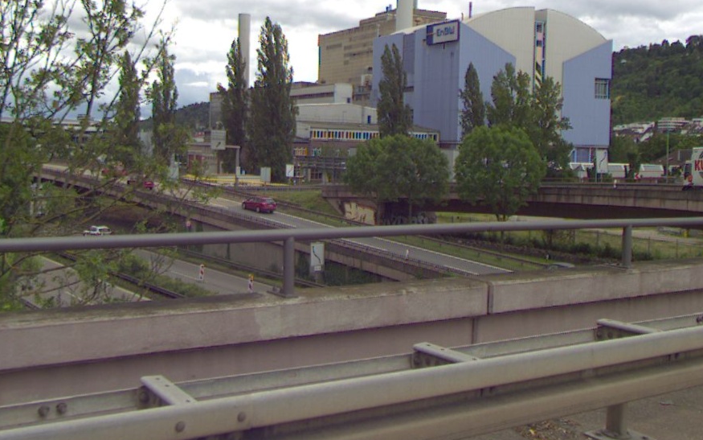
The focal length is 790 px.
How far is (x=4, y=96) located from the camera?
34.5 ft

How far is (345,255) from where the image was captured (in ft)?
184

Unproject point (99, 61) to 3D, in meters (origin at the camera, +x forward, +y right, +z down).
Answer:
(10.80, -3.58, -2.15)

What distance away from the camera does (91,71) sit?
1044 cm

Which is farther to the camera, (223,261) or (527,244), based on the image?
(527,244)

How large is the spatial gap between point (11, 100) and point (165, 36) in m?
2.39

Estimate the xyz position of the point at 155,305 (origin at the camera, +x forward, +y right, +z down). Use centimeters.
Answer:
(4912, -1240, 513)

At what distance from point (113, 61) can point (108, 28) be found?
0.47 meters

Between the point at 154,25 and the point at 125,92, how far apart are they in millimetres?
1059

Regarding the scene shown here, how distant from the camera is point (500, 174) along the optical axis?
207ft

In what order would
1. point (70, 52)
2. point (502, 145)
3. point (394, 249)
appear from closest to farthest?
point (70, 52), point (394, 249), point (502, 145)

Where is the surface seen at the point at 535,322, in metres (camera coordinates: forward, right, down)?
(5.61, 1.23, 0.66)

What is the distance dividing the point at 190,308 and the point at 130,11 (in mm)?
39130

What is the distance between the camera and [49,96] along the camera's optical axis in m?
10.6

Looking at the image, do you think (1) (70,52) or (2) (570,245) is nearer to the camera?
(1) (70,52)

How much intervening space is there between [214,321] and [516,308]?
4100 cm

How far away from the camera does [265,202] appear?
253ft

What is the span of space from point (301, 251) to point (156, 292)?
12.8 metres

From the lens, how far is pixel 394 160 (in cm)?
6947

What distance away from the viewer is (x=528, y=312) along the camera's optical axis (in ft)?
18.3

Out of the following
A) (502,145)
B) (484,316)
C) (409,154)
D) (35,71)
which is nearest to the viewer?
(484,316)

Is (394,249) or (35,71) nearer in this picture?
(35,71)

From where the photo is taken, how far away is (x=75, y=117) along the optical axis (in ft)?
38.9
